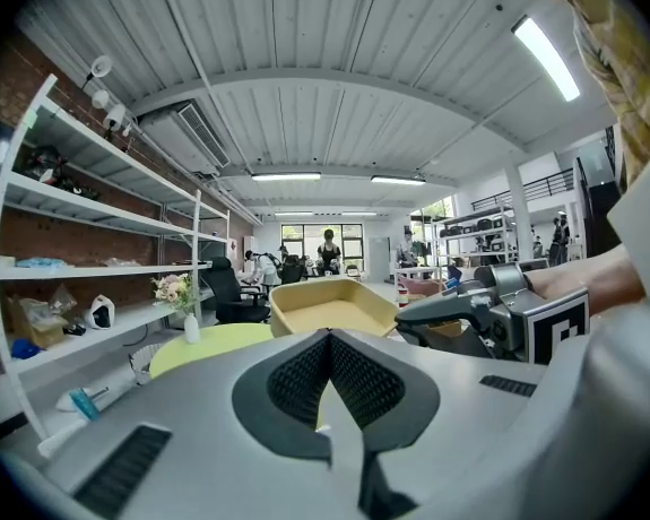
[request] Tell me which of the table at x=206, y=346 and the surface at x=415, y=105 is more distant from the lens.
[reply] the surface at x=415, y=105
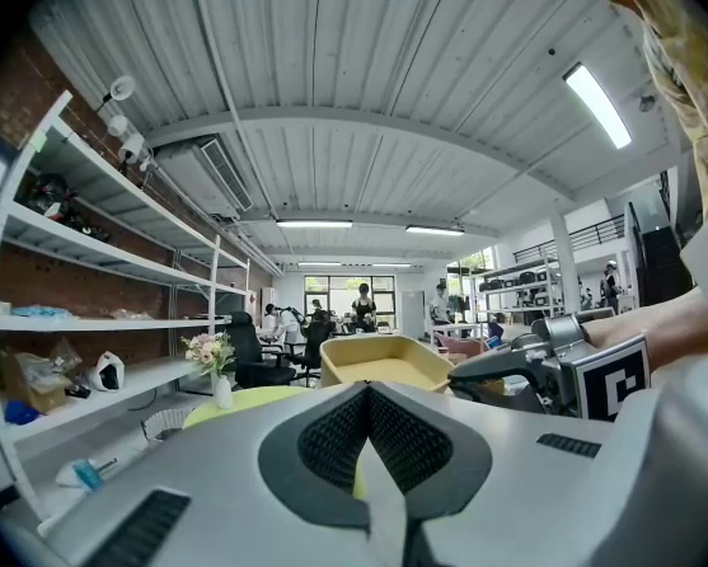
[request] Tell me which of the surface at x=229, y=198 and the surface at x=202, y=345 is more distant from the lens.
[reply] the surface at x=229, y=198
